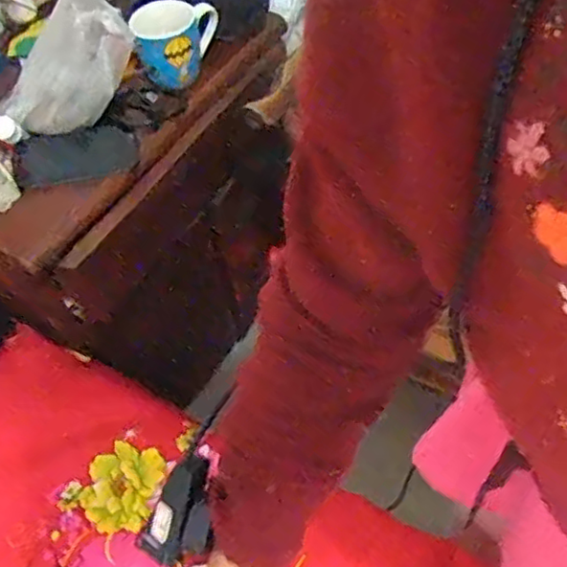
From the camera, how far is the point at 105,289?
0.950 m

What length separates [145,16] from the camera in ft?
3.071

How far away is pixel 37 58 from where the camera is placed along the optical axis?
85.1 cm

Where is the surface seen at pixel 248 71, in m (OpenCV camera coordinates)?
(-0.053, -0.319, 1.016)

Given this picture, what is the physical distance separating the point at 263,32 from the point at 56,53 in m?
0.353

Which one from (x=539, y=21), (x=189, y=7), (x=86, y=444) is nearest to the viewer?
(x=539, y=21)

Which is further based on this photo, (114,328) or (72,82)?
(114,328)

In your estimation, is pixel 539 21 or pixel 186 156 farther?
pixel 186 156

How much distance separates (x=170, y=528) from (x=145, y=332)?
2.103ft

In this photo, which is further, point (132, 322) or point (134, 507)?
point (132, 322)

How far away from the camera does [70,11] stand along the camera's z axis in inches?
33.33

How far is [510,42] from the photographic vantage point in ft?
0.619

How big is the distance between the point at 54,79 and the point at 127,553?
58.5 cm

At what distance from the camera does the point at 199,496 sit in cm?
41.7

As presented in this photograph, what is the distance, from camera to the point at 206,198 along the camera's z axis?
3.372ft

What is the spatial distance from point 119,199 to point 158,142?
0.365 feet

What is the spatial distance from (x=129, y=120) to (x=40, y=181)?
161 mm

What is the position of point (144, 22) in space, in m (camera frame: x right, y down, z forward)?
(-0.193, -0.358, 0.931)

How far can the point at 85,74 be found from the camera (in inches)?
33.36

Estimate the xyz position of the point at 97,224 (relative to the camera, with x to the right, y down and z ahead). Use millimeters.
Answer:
(-242, -76, 861)

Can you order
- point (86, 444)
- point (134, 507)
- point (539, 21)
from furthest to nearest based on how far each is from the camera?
1. point (86, 444)
2. point (134, 507)
3. point (539, 21)

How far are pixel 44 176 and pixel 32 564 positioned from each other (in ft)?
1.583

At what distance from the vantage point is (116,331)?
998mm
